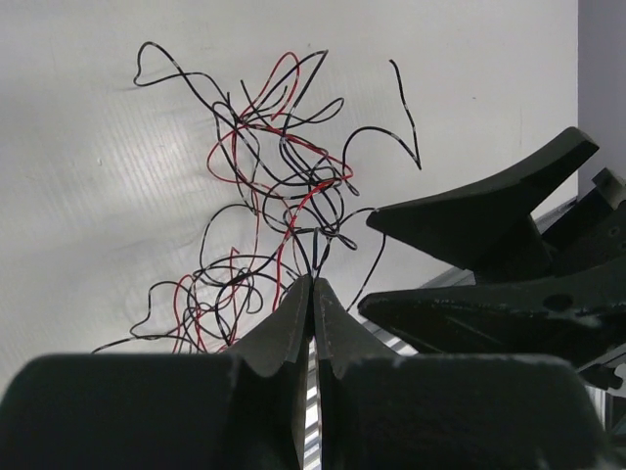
the point at (x=181, y=290) distance from viewpoint:
293mm
the point at (x=553, y=38) distance from viewpoint:
482mm
the point at (x=424, y=150) distance from viewpoint:
399mm
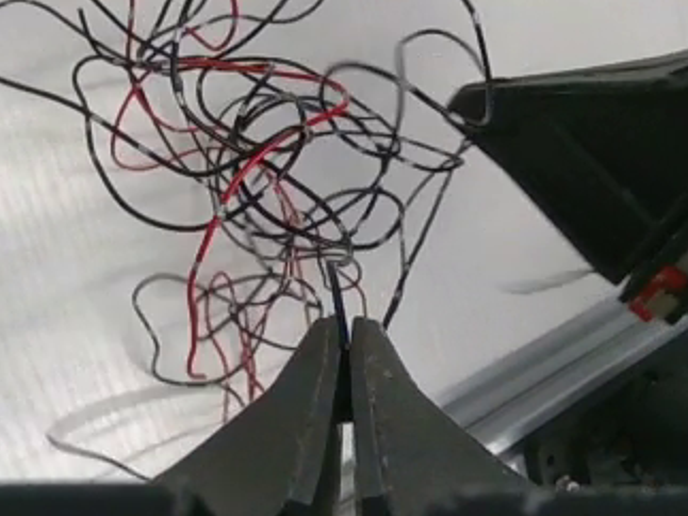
the point at (x=92, y=158) distance from viewpoint:
318mm
the point at (x=665, y=188) distance from viewpoint:
245mm
the point at (x=62, y=62) distance from viewpoint:
309mm
